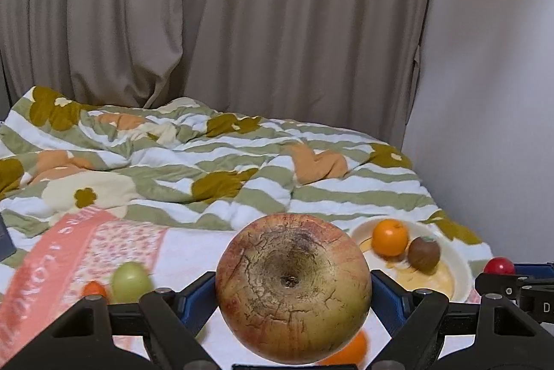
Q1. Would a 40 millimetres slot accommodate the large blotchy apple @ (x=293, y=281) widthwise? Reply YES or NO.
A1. NO

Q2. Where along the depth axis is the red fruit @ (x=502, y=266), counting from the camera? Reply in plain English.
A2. Depth: 207 millimetres.

